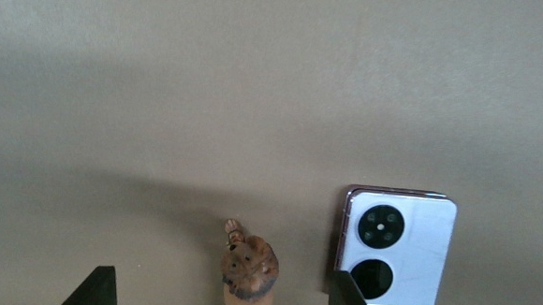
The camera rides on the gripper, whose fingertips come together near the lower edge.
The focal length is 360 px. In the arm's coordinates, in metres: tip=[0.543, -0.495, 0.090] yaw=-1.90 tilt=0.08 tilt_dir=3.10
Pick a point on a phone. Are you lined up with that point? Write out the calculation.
Phone: pixel (396, 229)
Going straight down, the gripper lands at: (225, 261)
Error right in the image ≈ 0.112 m
Error up in the image ≈ -0.003 m
Image right, in the arm's axes = (cos(yaw), sin(yaw)) = (cos(-1.90), sin(-1.90)) = (-0.323, -0.946)
Image up, in the arm's axes = (-sin(yaw), cos(yaw)) = (0.946, -0.323)
Move = error right × image right + error up × image up = 0.112 × (-0.323, -0.946) + (-0.003) × (0.946, -0.323) = (-0.039, -0.105) m
New position = tip + move = (0.543, -0.495) + (-0.039, -0.105) = (0.504, -0.600) m
Distance to move = √((-0.039)² + (-0.105)²) = 0.112 m
Lined up (within 0.02 m)? 0.112 ≥ 0.02, so no
